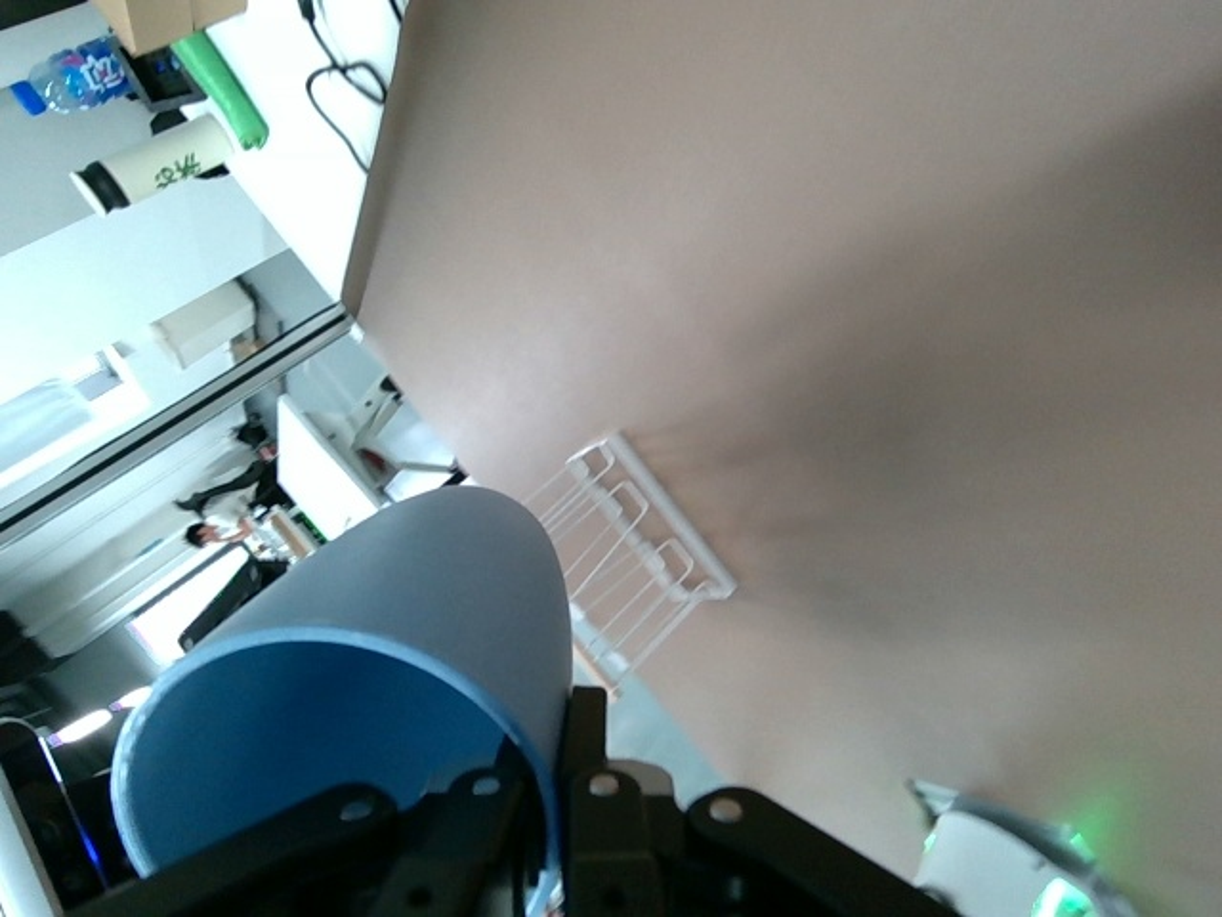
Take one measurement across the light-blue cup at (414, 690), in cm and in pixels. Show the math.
Physical size ≈ 6.7 cm
Edge pixels: (172, 667), (564, 705)
Size in the image = √((564 − 172)² + (705 − 667)²) = 394 px
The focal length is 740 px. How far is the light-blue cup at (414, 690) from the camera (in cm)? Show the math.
Distance from the camera = focal length × physical size ÷ size in the image = 740 × 6.7 ÷ 394 = 12.6 cm
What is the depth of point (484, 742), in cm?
19.0
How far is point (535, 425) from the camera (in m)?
0.97
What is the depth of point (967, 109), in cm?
35.7
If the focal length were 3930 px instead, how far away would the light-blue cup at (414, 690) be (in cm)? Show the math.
Distance from the camera = focal length × physical size ÷ size in the image = 3930 × 6.7 ÷ 394 = 66.8 cm
